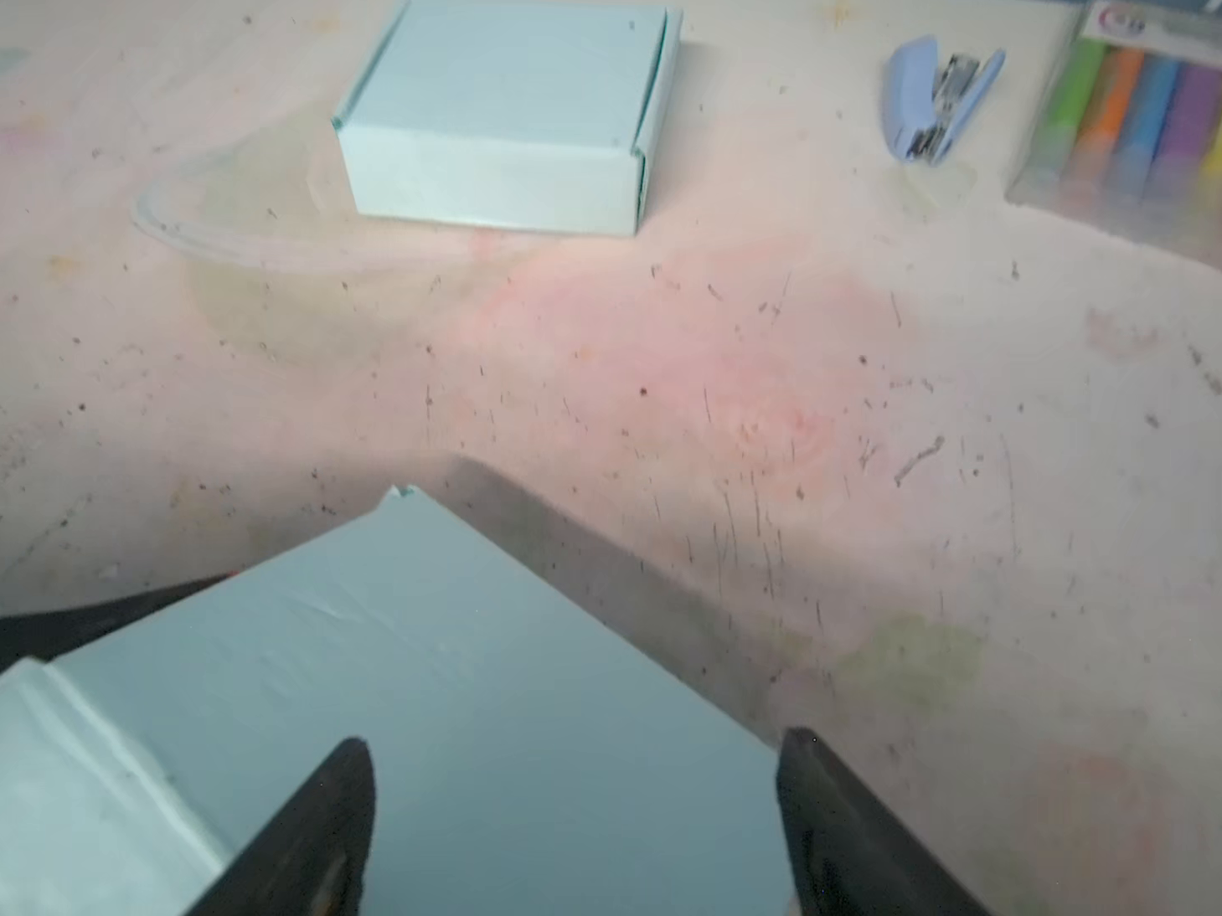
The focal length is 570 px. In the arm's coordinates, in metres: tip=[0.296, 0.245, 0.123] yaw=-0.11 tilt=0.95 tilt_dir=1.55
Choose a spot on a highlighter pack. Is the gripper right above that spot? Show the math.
Highlighter pack: pixel (1177, 113)
Going straight down, the gripper lands at: (581, 759)
Gap right in the image ~ 0.279 m
Gap up in the image ~ 0.251 m
Image right, in the arm's axes = (cos(yaw), sin(yaw)) = (cos(-0.11), sin(-0.11)) = (0.994, -0.110)
Image up, in the arm's axes = (-sin(yaw), cos(yaw)) = (0.110, 0.994)
Move = gap right * image right + gap up * image up = 0.279 * (0.994, -0.110) + 0.251 * (0.110, 0.994) = (0.305, 0.219) m
New position = tip + move = (0.296, 0.245) + (0.305, 0.219) = (0.601, 0.464) m
Distance to move = sqrt(0.305**2 + 0.219**2) = 0.375 m
Lined up (within 0.02 m)? 0.375 >= 0.02, so no
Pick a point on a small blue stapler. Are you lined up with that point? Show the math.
Small blue stapler: pixel (931, 99)
Going straight down, the gripper lands at: (581, 759)
Gap right in the image ~ 0.169 m
Gap up in the image ~ 0.264 m
Image right, in the arm's axes = (cos(yaw), sin(yaw)) = (cos(-0.11), sin(-0.11)) = (0.994, -0.110)
Image up, in the arm's axes = (-sin(yaw), cos(yaw)) = (0.110, 0.994)
Move = gap right * image right + gap up * image up = 0.169 * (0.994, -0.110) + 0.264 * (0.110, 0.994) = (0.197, 0.244) m
New position = tip + move = (0.296, 0.245) + (0.197, 0.244) = (0.493, 0.489) m
Distance to move = sqrt(0.197**2 + 0.244**2) = 0.314 m
Lined up (within 0.02 m)? 0.314 >= 0.02, so no
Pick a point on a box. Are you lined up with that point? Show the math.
Box: pixel (496, 120)
Going straight down, the gripper lands at: (581, 759)
Gap right in the image ~ -0.040 m
Gap up in the image ~ 0.250 m
Image right, in the arm's axes = (cos(yaw), sin(yaw)) = (cos(-0.11), sin(-0.11)) = (0.994, -0.110)
Image up, in the arm's axes = (-sin(yaw), cos(yaw)) = (0.110, 0.994)
Move = gap right * image right + gap up * image up = -0.040 * (0.994, -0.110) + 0.250 * (0.110, 0.994) = (-0.012, 0.253) m
New position = tip + move = (0.296, 0.245) + (-0.012, 0.253) = (0.284, 0.498) m
Distance to move = sqrt((-0.012)**2 + 0.253**2) = 0.253 m
Lined up (within 0.02 m)? 0.253 >= 0.02, so no
